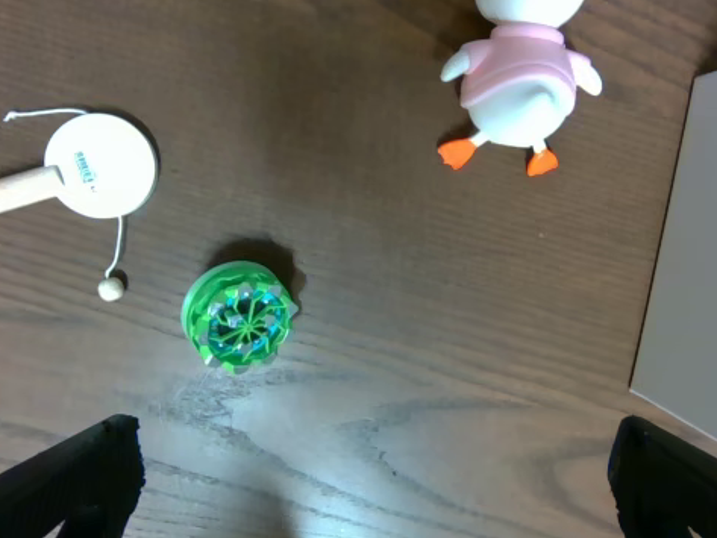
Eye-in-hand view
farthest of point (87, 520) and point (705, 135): point (705, 135)
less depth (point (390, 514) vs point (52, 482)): point (52, 482)
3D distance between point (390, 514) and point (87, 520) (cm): 23.8
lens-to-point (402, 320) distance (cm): 27.5
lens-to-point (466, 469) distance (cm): 29.0
